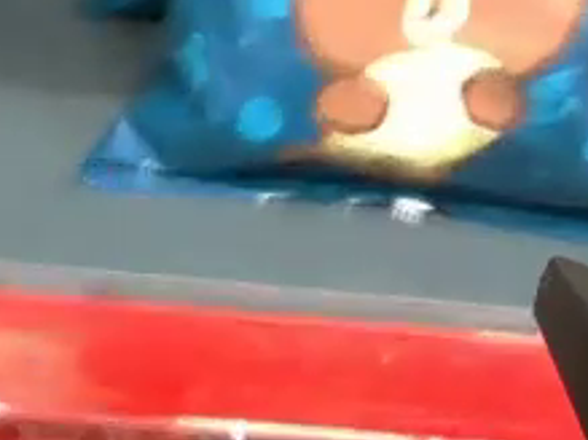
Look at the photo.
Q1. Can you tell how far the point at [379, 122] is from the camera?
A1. The depth is 287 millimetres.

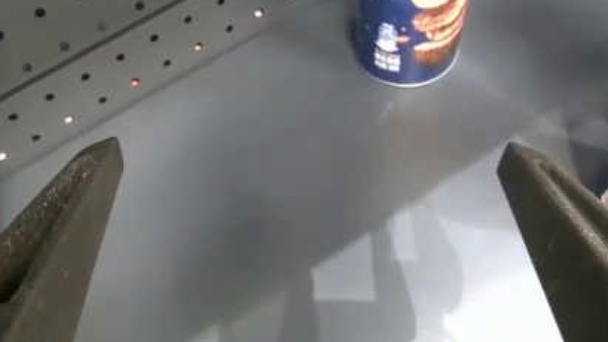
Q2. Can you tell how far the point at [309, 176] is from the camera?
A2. The depth is 291 millimetres.

